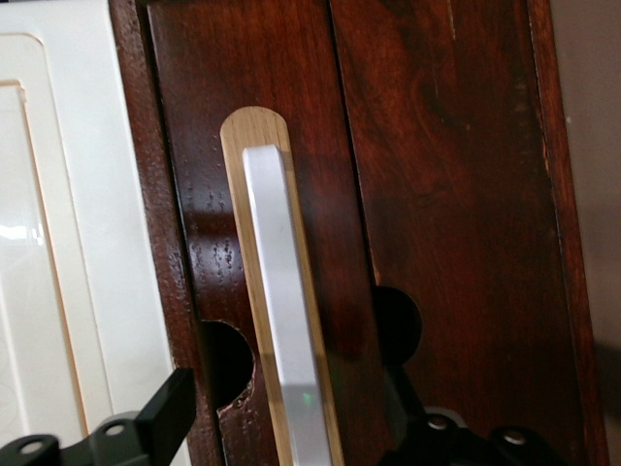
I need to move sideways to line up with the pale wood strip at x=254, y=125, and the move is 12 mm left.
Ignoring sideways offset, the pale wood strip at x=254, y=125 is ahead of the fingertips along the gripper's axis by 11 mm.
For the arm to point straight at the white loop handle at x=281, y=311, its up/down shift in the gripper's own frame is 30 mm up.
